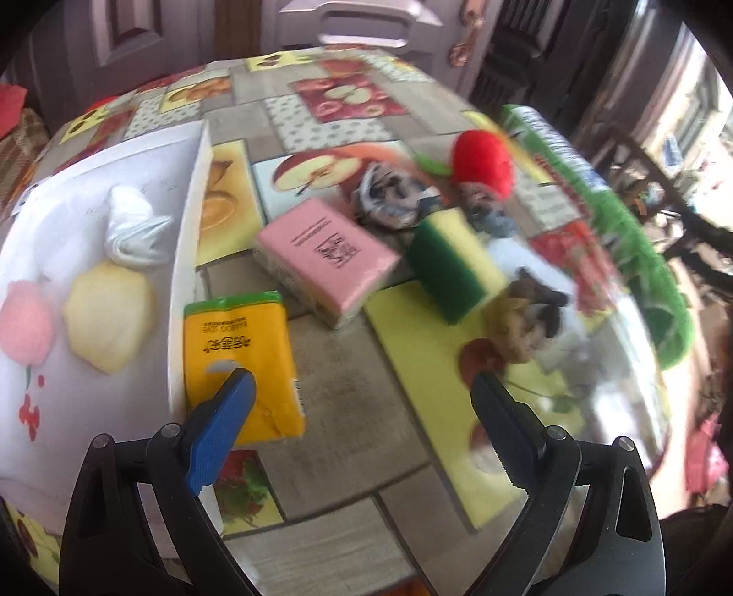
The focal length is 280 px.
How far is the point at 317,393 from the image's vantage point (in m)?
0.14

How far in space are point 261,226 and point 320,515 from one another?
18.6 centimetres

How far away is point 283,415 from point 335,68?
0.51 m

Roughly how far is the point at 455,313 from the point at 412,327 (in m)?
0.03

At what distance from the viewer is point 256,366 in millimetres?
115

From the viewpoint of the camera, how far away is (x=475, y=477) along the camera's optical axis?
0.13m

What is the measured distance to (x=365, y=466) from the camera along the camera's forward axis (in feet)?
0.41

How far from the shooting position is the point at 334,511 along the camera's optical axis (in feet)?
0.36

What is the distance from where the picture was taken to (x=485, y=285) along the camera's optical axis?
142 mm

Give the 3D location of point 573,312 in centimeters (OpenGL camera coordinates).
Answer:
(18.2, -1.2, -19.4)

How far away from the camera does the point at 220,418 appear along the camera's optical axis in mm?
79

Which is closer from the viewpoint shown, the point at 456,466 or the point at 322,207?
the point at 456,466

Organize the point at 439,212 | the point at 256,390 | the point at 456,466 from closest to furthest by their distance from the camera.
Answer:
the point at 256,390
the point at 456,466
the point at 439,212

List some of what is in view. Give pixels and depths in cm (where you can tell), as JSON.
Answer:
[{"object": "yellow sponge", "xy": [108, 317]}, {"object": "pink puff", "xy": [25, 321]}, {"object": "green-and-yellow sponge", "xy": [451, 266], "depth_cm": 15.0}, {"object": "yellow tissue pack", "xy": [241, 349], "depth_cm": 11.8}, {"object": "red plush ball", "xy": [484, 161], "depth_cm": 19.0}, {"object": "white tray", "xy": [183, 257], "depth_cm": 13.4}]

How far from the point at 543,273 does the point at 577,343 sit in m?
0.07

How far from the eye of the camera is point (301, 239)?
0.501 ft

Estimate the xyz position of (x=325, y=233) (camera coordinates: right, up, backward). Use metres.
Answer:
(-0.021, 0.037, -0.156)

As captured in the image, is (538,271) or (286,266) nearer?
(286,266)
